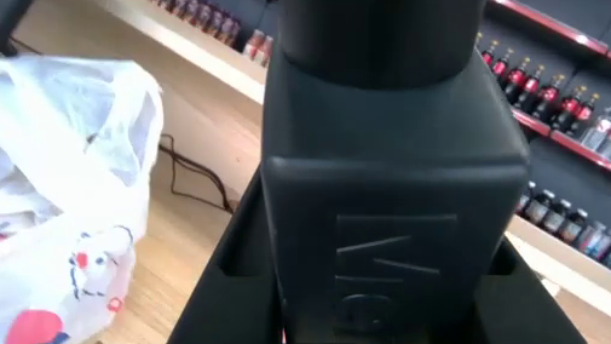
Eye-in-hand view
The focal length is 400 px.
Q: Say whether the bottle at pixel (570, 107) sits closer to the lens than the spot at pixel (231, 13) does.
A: Yes
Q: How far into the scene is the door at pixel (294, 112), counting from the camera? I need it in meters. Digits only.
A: No door in view
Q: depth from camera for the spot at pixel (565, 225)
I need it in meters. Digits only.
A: 1.59
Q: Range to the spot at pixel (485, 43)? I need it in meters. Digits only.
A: 1.71
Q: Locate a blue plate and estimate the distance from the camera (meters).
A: Not in the image
